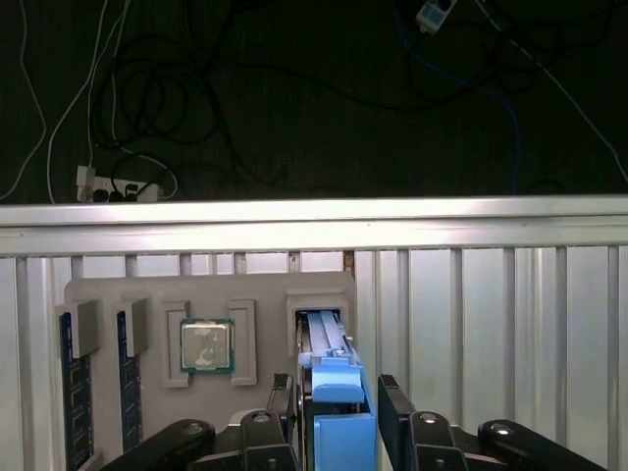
Q: Does the right side of the frame lie nearer to the grey tray at (158, 295) than the left side does?
A: no
Q: In 'the processor chip at (207, 345) is ___ the camera than the disk', which phrase, farther from or closer to, would make the sentence right?
A: farther from
Q: Drawing a vertical divider line midway between the disk and the processor chip at (207, 345), which side of it is the processor chip at (207, 345) on, right or left?
A: left
Q: If a sheet slid horizontally across the camera's lens and covered the processor chip at (207, 345) before the disk, which side did it come in from, right or left?
A: left
Q: Using a depth slice that isolates whichever of the processor chip at (207, 345) and the disk is nearer, would the slice contain the disk?
A: yes
